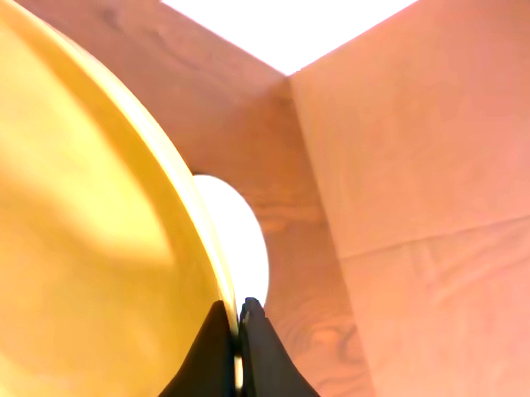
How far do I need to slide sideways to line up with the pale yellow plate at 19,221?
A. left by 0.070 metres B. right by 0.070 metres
A. left by 0.070 metres
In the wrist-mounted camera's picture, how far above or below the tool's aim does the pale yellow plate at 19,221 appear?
up by 0.014 metres
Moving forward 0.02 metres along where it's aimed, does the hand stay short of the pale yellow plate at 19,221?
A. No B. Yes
B. Yes
